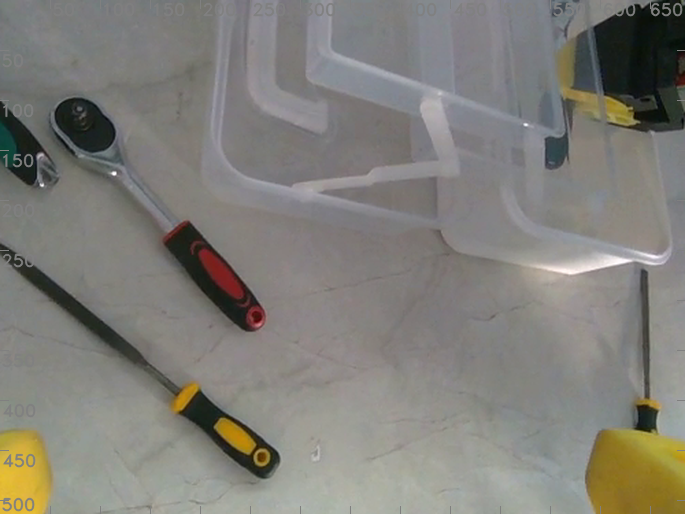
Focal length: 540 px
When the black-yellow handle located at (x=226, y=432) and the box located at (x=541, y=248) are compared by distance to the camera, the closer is the black-yellow handle.
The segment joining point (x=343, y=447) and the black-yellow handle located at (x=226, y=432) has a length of 2.9 inches.
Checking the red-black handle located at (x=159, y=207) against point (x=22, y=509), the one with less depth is point (x=22, y=509).
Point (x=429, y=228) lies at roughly 14.5 inches from the camera.
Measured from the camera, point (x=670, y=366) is 18.1 inches away.
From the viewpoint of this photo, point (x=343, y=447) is 11.7 inches away.
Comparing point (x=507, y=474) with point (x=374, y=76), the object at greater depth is point (x=507, y=474).
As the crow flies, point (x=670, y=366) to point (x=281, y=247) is 14.1 inches.
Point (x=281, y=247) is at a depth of 12.2 inches.
